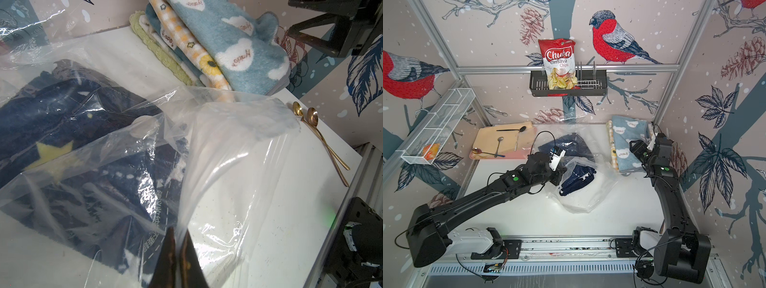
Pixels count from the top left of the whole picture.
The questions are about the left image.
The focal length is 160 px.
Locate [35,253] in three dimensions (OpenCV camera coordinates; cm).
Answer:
(-20.9, 13.7, 19.8)

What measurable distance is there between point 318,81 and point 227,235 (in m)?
0.546

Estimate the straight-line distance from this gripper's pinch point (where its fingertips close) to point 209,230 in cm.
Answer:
20.7

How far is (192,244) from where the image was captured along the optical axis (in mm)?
79

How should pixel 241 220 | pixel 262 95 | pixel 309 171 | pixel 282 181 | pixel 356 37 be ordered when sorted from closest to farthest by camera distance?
pixel 356 37 < pixel 241 220 < pixel 262 95 < pixel 282 181 < pixel 309 171

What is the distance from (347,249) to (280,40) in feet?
1.831

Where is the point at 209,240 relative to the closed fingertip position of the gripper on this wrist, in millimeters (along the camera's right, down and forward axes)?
(39, 101, 179)

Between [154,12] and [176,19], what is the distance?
78 millimetres

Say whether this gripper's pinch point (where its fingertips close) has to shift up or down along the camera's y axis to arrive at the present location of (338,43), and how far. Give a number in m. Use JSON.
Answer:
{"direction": "up", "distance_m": 0.178}

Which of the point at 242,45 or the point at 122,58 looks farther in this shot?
the point at 122,58

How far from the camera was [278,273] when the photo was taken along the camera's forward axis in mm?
297

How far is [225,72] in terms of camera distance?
31.4 centimetres

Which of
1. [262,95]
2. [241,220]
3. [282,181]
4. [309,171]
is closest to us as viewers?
[241,220]

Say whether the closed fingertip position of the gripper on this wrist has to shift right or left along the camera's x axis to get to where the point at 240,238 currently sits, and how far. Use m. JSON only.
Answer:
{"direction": "right", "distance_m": 0.094}

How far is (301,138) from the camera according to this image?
18.33 inches

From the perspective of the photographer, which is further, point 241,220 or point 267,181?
point 267,181

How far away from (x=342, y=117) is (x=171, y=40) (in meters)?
0.575

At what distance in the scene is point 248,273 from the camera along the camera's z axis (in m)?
0.278

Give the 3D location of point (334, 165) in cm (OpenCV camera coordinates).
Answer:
(36.7, 5.2, 45.7)

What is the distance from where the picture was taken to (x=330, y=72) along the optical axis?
524 mm

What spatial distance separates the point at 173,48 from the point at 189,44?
67 mm

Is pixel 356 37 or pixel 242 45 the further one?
pixel 242 45

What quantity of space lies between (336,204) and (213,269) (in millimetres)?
331

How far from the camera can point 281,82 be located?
35.3 cm

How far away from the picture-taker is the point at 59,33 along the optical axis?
0.367 metres

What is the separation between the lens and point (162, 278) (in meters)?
0.062

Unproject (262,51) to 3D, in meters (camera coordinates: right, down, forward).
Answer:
(0.142, -0.176, 0.340)
